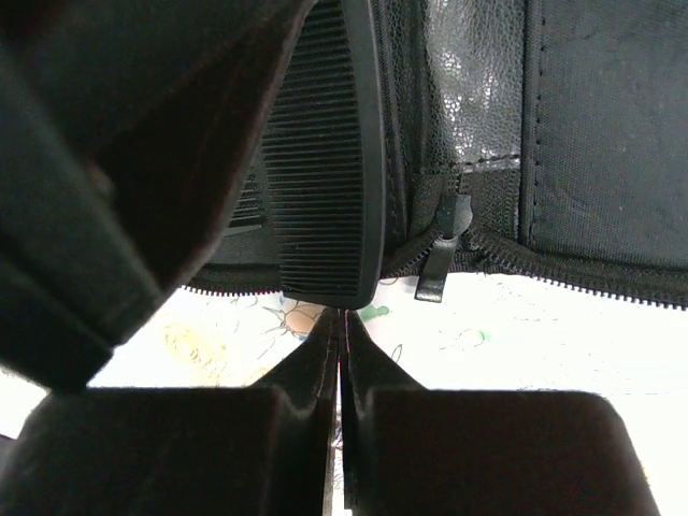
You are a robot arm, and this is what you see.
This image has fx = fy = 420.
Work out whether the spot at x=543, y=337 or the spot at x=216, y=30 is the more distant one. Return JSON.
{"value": "spot at x=543, y=337"}
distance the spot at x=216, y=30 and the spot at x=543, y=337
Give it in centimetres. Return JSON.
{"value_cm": 13.6}
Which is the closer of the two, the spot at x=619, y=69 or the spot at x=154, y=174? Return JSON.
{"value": "spot at x=154, y=174"}
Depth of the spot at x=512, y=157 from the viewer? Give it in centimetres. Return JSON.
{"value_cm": 10.7}
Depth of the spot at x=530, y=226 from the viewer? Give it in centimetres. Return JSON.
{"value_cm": 11.3}
